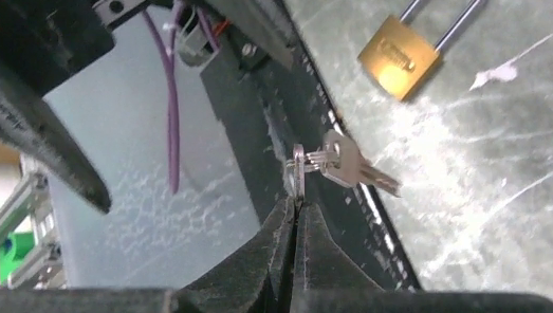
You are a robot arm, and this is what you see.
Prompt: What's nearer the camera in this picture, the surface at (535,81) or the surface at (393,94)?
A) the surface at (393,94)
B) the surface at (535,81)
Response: B

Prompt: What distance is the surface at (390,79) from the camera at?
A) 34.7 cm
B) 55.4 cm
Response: A

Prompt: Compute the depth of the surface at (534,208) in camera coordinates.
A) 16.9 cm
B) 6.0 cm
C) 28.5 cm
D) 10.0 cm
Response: C

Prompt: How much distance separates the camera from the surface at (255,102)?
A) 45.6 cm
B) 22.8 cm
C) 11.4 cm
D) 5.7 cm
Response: A

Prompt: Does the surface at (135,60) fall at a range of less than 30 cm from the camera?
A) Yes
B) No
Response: B

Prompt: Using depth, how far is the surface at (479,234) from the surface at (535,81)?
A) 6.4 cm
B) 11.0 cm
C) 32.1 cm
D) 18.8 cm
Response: B

